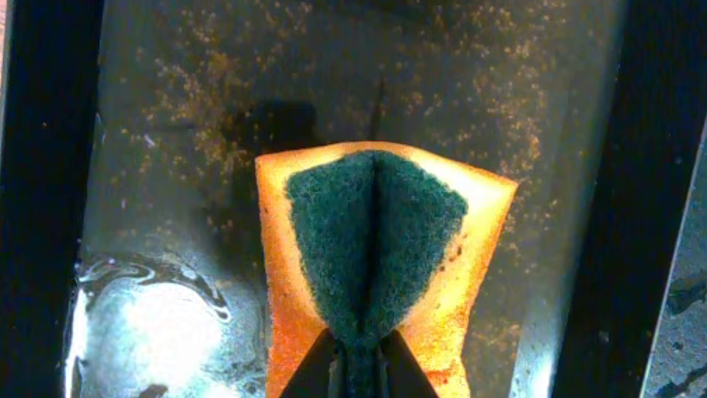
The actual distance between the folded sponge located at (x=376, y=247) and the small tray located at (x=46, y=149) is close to 91 millimeters.
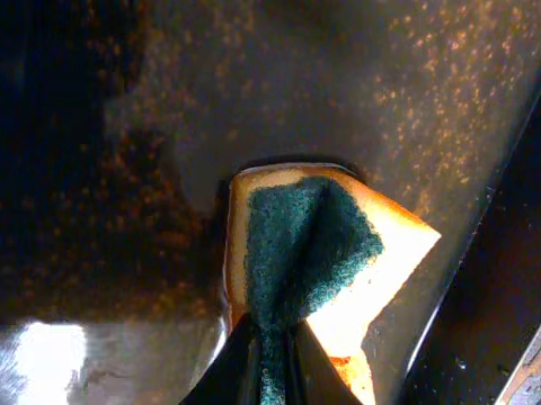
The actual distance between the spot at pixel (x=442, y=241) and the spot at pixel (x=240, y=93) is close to 108 millimeters.
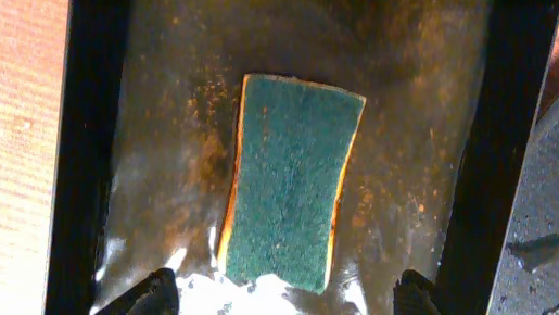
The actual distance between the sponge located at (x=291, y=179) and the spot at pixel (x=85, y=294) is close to 112 millimeters.
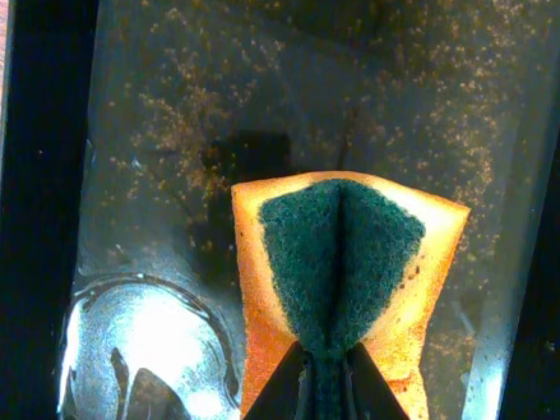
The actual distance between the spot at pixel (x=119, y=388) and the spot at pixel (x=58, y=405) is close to 20 millimeters.
